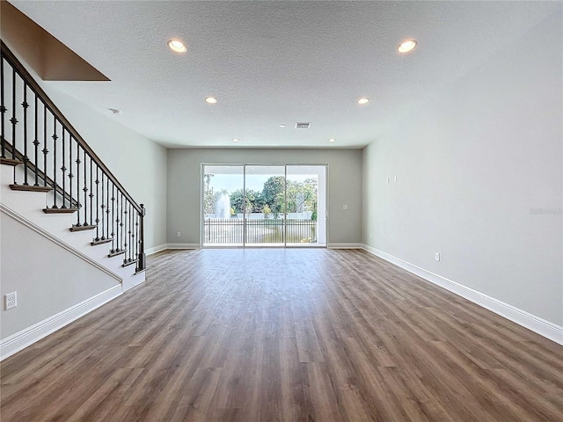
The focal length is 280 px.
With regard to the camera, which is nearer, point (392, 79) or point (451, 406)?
point (451, 406)

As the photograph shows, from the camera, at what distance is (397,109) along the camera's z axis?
466 cm

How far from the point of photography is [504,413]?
4.99 ft

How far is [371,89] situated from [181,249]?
6.13 m

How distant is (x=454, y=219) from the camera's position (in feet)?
12.3

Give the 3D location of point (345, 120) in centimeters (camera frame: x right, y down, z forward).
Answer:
(120, -170, 525)

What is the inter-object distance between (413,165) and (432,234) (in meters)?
1.31

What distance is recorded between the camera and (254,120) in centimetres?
521

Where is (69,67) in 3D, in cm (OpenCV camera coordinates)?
(-285, -193, 375)

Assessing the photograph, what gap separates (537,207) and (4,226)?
4.45 metres

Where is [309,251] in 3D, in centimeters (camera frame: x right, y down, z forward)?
(73, 106, 739)

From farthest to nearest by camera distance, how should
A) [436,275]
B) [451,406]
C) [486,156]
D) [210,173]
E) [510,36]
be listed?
[210,173]
[436,275]
[486,156]
[510,36]
[451,406]

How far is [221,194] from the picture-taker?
796 centimetres

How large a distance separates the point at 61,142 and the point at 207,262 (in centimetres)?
318

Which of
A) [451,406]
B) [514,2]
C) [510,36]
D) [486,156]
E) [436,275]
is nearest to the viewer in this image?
[451,406]

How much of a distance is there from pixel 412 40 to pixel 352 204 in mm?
5476

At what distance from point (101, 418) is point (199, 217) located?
257 inches

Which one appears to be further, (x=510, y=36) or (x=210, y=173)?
(x=210, y=173)

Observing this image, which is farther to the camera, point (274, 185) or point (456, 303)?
point (274, 185)

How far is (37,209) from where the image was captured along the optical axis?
7.84 ft

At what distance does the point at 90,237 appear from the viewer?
121 inches

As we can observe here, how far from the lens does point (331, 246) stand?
7891 millimetres

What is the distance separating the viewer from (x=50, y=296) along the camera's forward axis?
2521 mm
